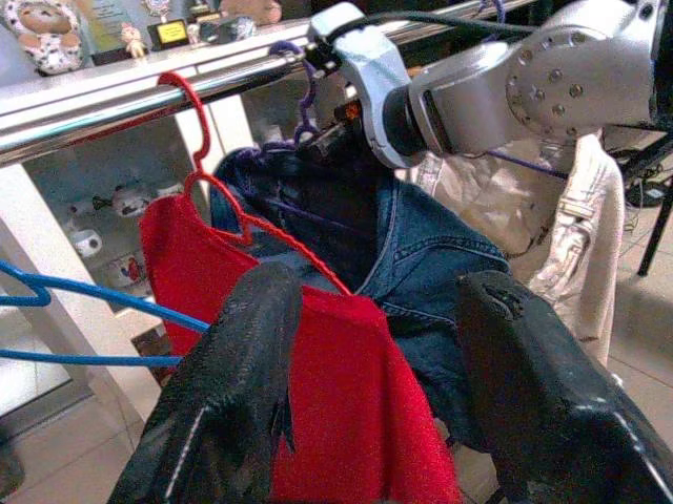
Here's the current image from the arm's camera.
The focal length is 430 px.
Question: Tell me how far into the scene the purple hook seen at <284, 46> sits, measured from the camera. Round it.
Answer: 12 in

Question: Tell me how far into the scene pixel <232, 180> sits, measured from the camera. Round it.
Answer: 16 in

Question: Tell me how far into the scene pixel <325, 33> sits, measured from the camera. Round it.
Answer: 11 in

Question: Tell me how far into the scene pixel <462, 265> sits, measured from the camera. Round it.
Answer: 12 in

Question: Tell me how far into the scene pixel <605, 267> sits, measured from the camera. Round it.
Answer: 19 in

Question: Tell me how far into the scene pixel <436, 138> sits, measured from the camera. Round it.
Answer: 10 in

